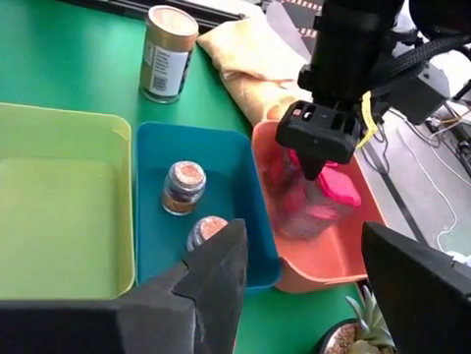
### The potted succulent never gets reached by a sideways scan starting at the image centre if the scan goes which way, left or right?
Left

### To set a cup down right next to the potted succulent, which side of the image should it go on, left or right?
Right

